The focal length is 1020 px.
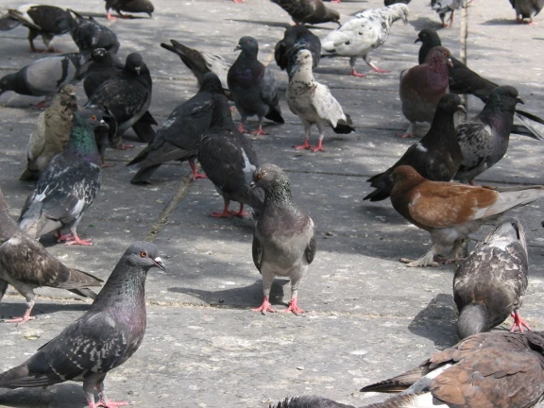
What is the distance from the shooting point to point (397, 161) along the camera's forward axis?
28.7 feet

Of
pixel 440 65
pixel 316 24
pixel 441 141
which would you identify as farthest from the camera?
pixel 316 24

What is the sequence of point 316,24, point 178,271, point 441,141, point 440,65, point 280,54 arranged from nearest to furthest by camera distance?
1. point 178,271
2. point 441,141
3. point 440,65
4. point 280,54
5. point 316,24

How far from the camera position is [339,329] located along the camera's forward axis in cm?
584

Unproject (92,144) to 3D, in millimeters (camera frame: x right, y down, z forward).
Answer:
(-1341, -447, 7609)

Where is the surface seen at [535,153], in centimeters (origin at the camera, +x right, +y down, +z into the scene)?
(242, -46, 937)

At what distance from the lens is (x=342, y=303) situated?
621 cm

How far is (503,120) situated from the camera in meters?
8.50

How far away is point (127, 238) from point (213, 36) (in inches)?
255

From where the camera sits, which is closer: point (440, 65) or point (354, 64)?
point (440, 65)

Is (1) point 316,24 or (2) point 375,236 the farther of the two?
(1) point 316,24

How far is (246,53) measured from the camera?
9.75 metres

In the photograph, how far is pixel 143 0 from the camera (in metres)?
13.8

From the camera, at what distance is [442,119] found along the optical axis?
312 inches

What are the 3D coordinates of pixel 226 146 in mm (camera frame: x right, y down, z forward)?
(-341, -426, 7606)

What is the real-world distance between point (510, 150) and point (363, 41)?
9.27 ft

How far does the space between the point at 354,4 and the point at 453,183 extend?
9.10 metres

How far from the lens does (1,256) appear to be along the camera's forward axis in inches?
225

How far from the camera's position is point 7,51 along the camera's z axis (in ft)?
40.2

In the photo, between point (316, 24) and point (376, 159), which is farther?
point (316, 24)

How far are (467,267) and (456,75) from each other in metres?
4.71

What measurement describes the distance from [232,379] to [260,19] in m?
9.95

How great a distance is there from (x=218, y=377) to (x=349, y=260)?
1.99 m
